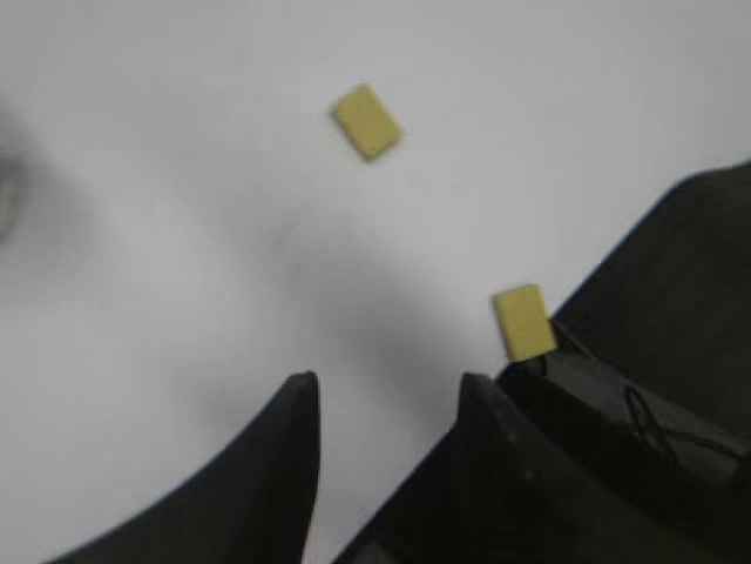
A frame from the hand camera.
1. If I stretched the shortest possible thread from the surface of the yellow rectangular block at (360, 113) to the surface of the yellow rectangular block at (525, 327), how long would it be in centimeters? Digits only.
8.6
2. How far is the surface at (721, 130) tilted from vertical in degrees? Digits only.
90
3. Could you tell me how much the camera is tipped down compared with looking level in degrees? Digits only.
79
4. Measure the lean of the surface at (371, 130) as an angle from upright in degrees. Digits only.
83
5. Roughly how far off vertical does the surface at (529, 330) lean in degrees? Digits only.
85
